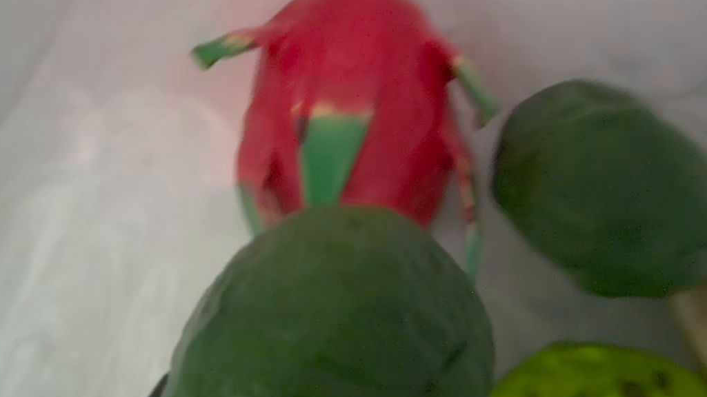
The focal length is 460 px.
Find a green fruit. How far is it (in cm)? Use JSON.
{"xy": [608, 189], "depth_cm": 14.2}
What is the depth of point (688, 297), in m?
0.149
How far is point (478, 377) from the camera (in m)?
0.075
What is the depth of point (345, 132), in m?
0.156
